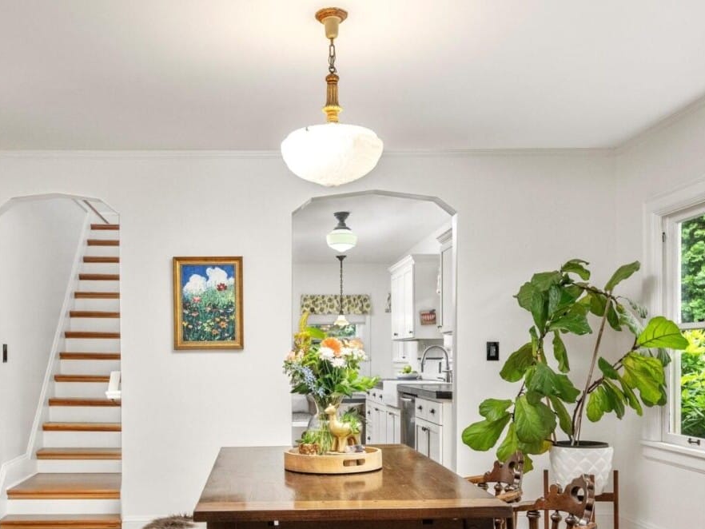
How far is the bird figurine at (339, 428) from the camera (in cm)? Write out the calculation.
Endpoints: (332, 404), (345, 453)
Real span ≈ 18.4 cm
Span in pixels = √((345 - 332)² + (453 - 404)²) = 51 px
Focal length ≈ 790 px
Depth = focal length · real span / span in pixels = 790 · 18.4 / 51 = 285.0 cm
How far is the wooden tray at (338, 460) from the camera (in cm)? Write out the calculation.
Endpoints: (283, 462), (382, 459)
Real span ≈ 35.4 cm
Span in pixels = √((382 - 283)² + (462 - 459)²) = 99 px
Depth = focal length · real span / span in pixels = 790 · 35.4 / 99 = 282.5 cm
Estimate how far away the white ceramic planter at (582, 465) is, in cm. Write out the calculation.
Endpoints: (548, 468), (612, 468)
Real span ≈ 36.4 cm
Span in pixels = 612 - 548 = 64 px
Depth = focal length · real span / span in pixels = 790 · 36.4 / 64 = 449.3 cm
